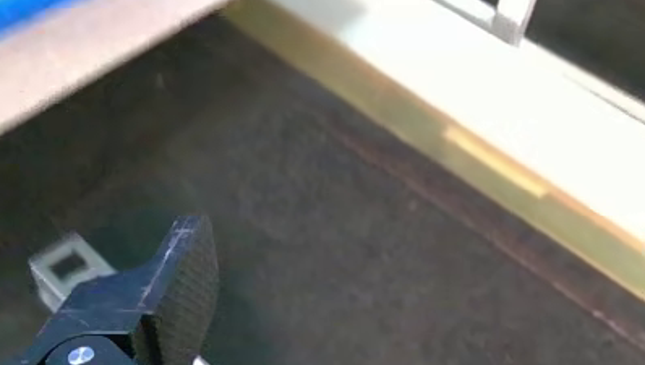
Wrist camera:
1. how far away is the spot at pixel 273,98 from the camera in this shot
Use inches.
I'd estimate 18.3 in.
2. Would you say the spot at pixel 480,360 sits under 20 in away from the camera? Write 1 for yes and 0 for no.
1
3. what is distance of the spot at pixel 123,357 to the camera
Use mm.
It's 106 mm away.
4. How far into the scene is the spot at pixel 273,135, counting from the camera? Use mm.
It's about 446 mm away.
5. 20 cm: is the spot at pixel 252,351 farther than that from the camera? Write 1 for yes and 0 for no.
1
